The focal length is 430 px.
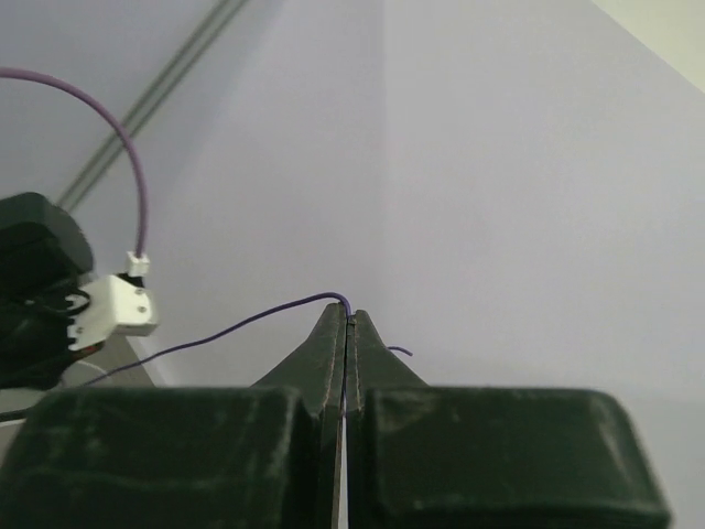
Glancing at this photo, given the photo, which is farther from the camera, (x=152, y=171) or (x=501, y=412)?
(x=152, y=171)

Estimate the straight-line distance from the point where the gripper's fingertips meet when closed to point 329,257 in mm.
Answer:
568

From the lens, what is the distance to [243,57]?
0.779 m

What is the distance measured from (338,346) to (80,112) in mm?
871

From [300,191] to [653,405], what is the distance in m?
0.602

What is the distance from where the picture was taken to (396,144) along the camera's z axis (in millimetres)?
685

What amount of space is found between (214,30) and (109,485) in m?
0.900

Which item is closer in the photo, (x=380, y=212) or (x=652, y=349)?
(x=652, y=349)

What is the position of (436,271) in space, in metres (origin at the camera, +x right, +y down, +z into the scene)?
(0.126, 0.011, 0.661)

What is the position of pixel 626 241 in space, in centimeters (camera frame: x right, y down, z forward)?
(36.8, -3.0, 57.8)

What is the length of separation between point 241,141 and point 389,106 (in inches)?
10.85

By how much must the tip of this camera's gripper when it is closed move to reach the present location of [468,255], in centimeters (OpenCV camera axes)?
(17.4, -3.1, 49.7)

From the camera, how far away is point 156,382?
78.8cm

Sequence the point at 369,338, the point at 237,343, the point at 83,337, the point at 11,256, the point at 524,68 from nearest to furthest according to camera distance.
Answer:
the point at 369,338 → the point at 11,256 → the point at 83,337 → the point at 524,68 → the point at 237,343

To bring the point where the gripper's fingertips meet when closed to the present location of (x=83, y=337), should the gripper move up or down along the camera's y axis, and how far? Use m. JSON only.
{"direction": "down", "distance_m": 0.047}

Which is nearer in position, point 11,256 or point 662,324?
point 11,256

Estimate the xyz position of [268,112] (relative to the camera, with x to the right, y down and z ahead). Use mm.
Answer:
(-152, -267, 761)

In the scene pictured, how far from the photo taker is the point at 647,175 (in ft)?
1.879

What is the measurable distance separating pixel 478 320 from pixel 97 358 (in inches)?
24.78

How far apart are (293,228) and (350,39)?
330 mm

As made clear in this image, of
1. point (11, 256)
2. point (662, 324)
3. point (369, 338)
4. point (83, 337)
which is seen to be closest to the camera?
point (369, 338)

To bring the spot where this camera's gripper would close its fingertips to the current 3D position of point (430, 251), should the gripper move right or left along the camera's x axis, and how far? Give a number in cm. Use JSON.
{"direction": "right", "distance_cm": 12.0}

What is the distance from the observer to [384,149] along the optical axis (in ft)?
2.265

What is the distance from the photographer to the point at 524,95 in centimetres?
62.6

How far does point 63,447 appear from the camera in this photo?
32mm

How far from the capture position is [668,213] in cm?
56.3

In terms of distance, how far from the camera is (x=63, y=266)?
31.8 centimetres
